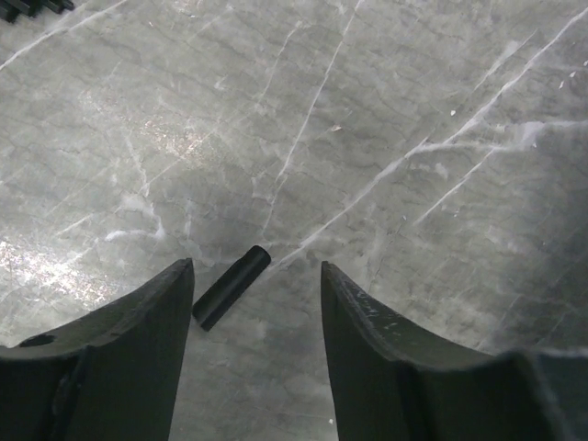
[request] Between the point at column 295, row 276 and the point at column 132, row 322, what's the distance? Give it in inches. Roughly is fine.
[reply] Straight line: 4 inches.
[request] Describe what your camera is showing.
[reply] A small black cylindrical object lies on a grey marbled surface near the two dark gripper fingers, with part of another black object at the top left corner.
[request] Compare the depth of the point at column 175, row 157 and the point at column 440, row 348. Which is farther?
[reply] The point at column 175, row 157 is further.
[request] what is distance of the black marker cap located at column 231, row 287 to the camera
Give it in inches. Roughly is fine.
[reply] It's roughly 7 inches from the lens.
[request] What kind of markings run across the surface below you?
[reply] Pale, marble-like veins
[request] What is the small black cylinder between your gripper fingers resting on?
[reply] A grey marbled surface
